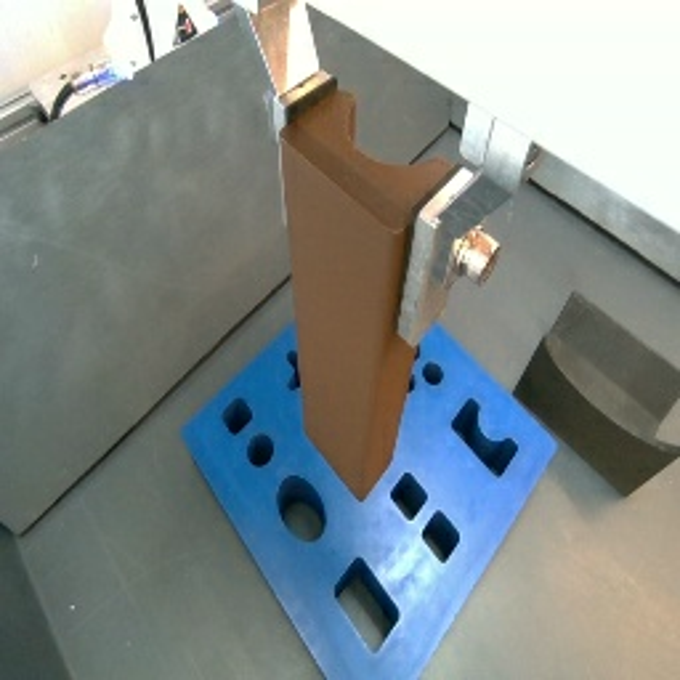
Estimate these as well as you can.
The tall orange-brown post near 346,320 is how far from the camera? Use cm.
14.7 cm
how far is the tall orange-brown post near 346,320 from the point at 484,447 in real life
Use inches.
10.5 in
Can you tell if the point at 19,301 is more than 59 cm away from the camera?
no
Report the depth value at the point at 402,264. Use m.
0.119 m
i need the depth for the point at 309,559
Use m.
0.313 m
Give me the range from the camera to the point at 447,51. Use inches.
3.2 in
